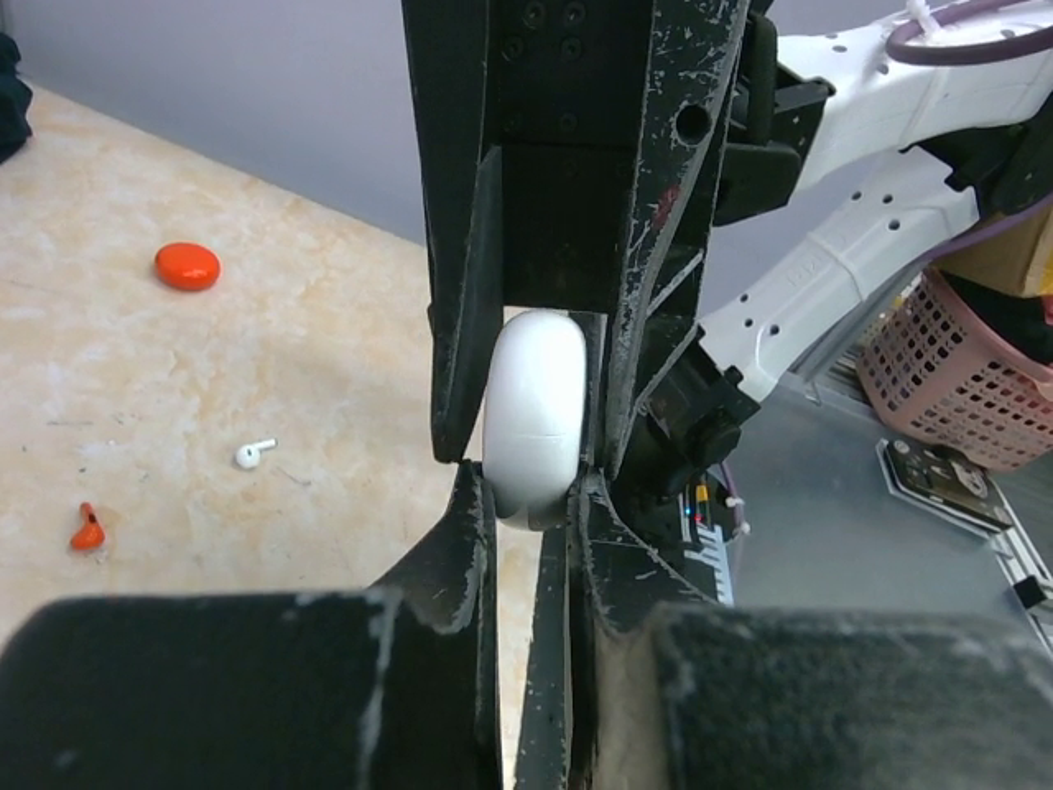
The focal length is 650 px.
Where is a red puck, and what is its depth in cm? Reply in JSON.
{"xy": [186, 265], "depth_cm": 52.5}
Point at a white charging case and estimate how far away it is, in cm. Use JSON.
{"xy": [535, 412], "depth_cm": 12.3}
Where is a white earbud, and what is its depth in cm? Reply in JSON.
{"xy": [252, 453], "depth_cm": 43.8}
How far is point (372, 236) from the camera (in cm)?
69.4
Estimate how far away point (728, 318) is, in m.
0.475
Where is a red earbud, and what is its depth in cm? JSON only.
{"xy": [88, 529], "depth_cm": 35.9}
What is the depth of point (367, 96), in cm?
69.4
